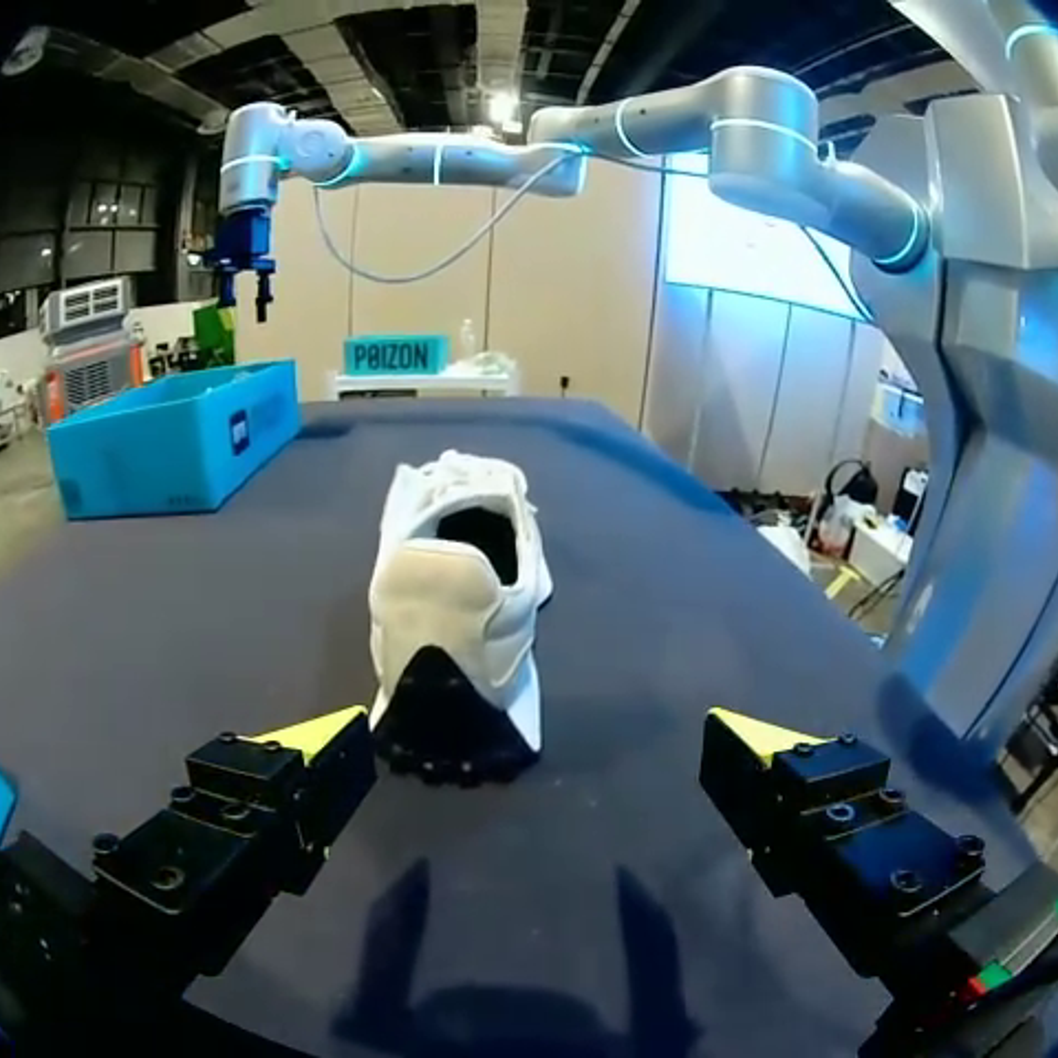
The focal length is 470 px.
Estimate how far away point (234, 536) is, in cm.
41.2
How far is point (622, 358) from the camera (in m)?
2.143
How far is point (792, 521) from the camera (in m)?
2.319
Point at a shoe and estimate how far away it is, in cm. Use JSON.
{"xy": [459, 602], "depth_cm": 17.9}
